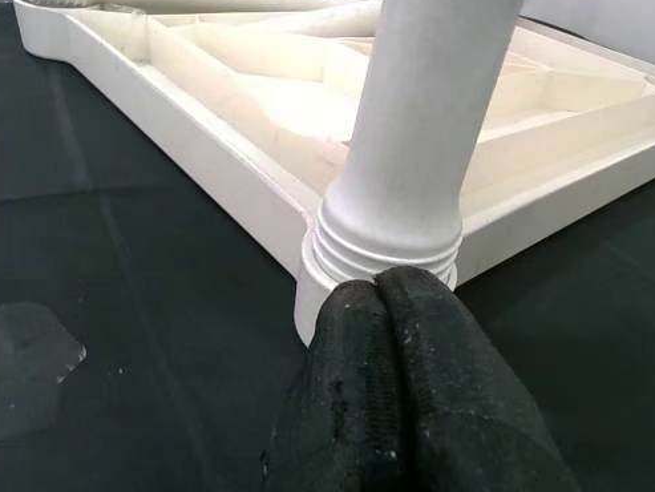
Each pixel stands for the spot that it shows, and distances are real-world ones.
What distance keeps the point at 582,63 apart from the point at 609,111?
13.9 centimetres

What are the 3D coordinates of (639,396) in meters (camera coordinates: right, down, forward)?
(0.108, 0.052, 0.183)

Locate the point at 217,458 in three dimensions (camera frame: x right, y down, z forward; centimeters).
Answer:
(-3.0, 5.7, 14.8)

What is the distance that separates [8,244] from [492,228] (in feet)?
0.58

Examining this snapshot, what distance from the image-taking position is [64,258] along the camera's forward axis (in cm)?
20.1

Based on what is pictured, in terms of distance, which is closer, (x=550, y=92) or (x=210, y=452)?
(x=210, y=452)

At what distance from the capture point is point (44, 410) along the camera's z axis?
15.1 cm

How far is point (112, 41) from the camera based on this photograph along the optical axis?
323mm

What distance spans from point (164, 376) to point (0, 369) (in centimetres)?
4.5

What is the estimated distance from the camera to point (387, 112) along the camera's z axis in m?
0.12

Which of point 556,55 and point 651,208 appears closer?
point 651,208

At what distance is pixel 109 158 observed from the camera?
0.26 metres

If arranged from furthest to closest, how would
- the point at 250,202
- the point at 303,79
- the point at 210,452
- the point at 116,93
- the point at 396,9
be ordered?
the point at 303,79 > the point at 116,93 > the point at 250,202 > the point at 210,452 > the point at 396,9

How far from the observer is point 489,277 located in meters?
0.21

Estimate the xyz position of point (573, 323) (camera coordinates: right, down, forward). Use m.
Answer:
(0.095, 0.030, 0.206)

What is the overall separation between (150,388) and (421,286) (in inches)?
4.36

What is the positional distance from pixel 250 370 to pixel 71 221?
0.10m

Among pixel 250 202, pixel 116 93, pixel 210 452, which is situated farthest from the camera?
pixel 116 93

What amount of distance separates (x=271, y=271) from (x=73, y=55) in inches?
8.42

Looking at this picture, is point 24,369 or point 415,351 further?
point 24,369

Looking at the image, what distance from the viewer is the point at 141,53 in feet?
1.09

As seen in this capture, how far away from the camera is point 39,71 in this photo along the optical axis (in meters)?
0.32

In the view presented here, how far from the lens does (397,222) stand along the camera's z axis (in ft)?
0.43
